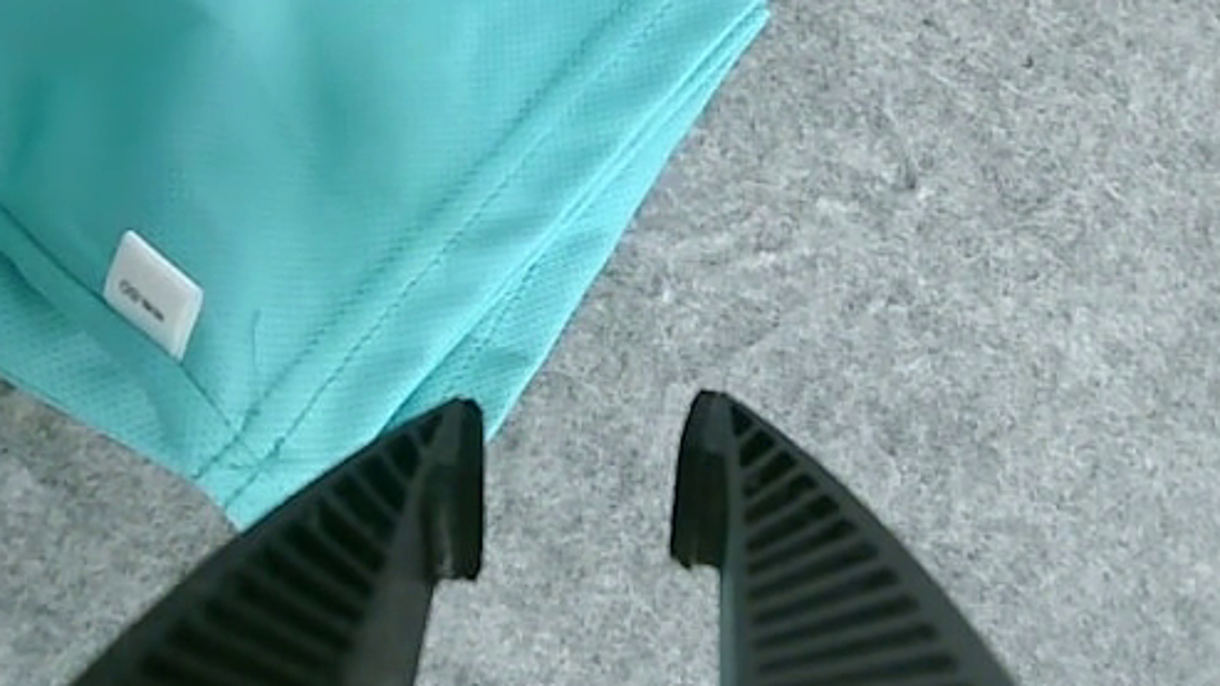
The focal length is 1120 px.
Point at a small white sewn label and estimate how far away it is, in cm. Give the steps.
Location: (152, 290)
Endpoints: (114, 262), (195, 328)
Apparent span = √((195 - 114)² + (328 - 262)²) = 104 px
Actual span ≈ 1.6 cm
Distance from the camera = focal length × actual span / apparent span = 1120 × 1.6 / 104 = 17.2 cm
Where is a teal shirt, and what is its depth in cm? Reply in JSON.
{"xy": [268, 48], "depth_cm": 19.3}
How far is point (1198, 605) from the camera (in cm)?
24.7
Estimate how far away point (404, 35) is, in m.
0.200
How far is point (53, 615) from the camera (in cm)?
18.2
